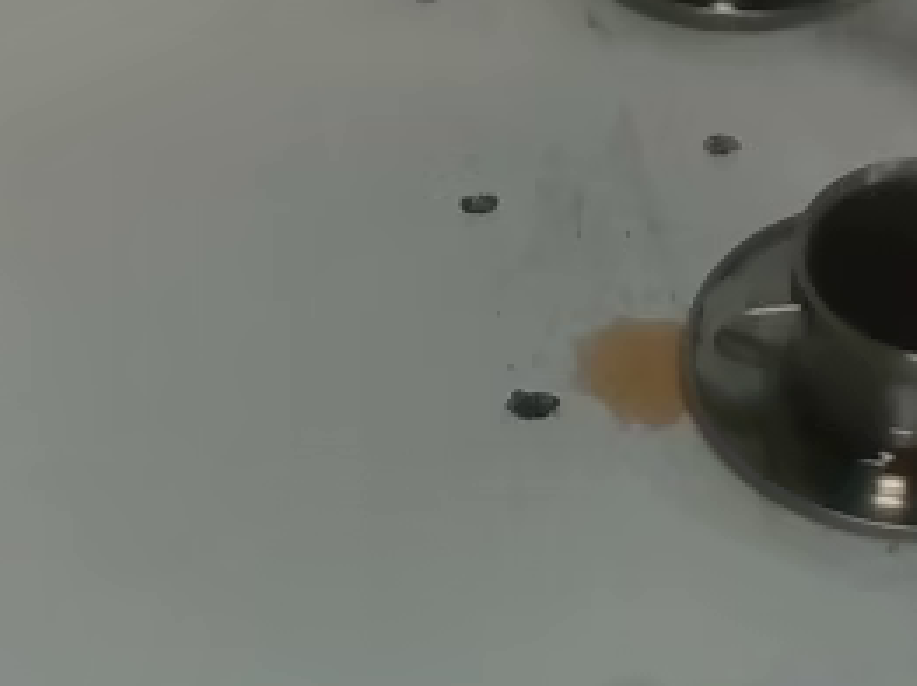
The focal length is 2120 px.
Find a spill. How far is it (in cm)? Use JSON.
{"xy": [631, 362], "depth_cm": 46.2}
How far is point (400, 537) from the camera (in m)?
0.432
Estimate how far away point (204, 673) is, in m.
0.412
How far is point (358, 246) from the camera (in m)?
0.480
